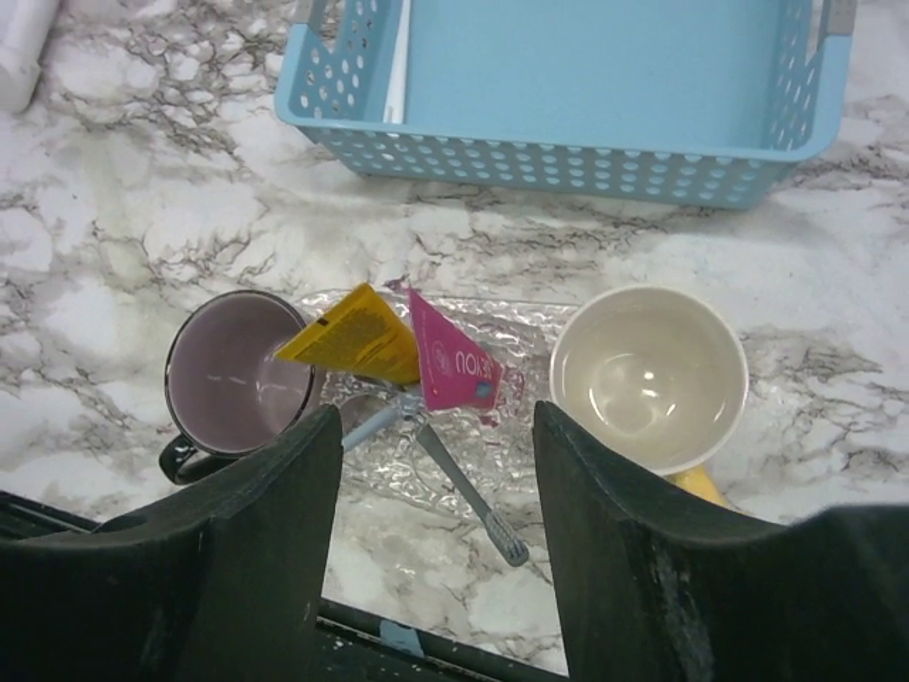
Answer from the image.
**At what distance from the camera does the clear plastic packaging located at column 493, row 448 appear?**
34.5 cm

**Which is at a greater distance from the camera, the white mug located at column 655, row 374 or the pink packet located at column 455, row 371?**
The white mug

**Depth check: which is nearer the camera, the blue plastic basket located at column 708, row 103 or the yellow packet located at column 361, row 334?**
The yellow packet

